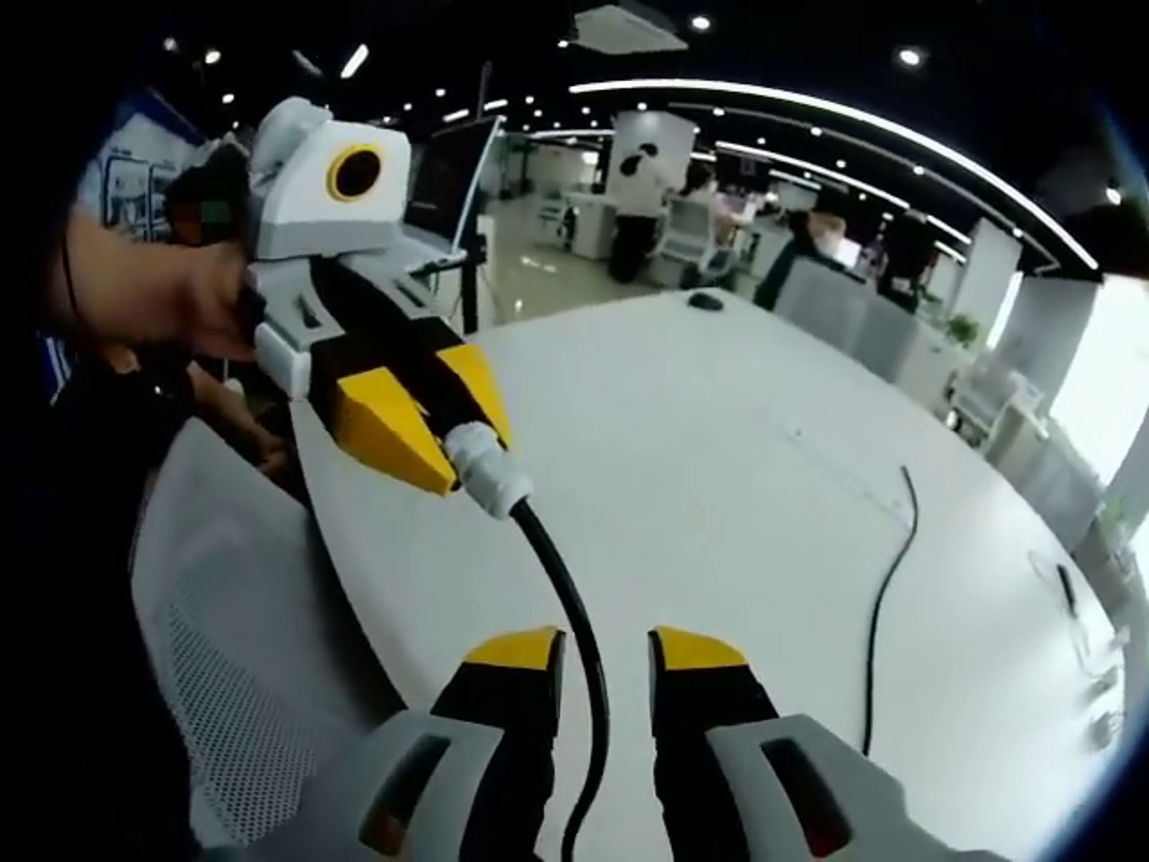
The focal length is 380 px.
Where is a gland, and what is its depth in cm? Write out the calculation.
Pixel: (485, 466)
Opposite edges: (463, 486), (509, 451)
Size in pixels = √((509 − 463)² + (486 − 451)²) = 58 px
Real size ≈ 1.7 cm
Depth = focal length × real size ÷ size in pixels = 380 × 1.7 ÷ 58 = 11.1 cm
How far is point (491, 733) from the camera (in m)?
0.053
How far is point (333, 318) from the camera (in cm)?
11.4
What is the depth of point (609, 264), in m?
3.472
